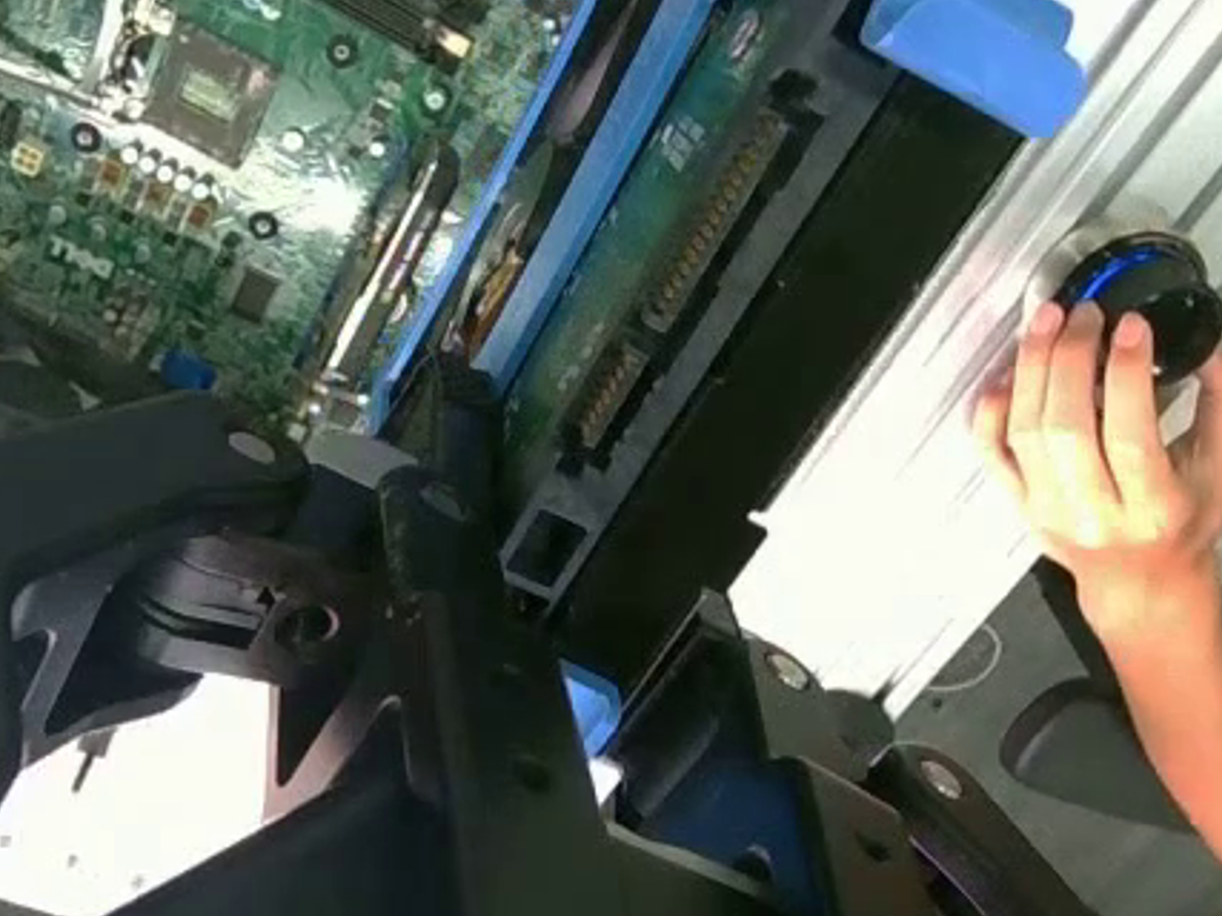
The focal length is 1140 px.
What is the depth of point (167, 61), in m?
0.422
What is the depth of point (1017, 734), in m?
0.715
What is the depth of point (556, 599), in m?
0.128
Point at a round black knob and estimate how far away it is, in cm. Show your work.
Location: (1137, 299)
Edges: (1098, 248), (1207, 357)
Apparent size = √((1207 − 1098)² + (357 − 248)²) = 154 px
True size ≈ 6.2 cm
Depth = focal length × true size / apparent size = 1140 × 6.2 / 154 = 45.9 cm
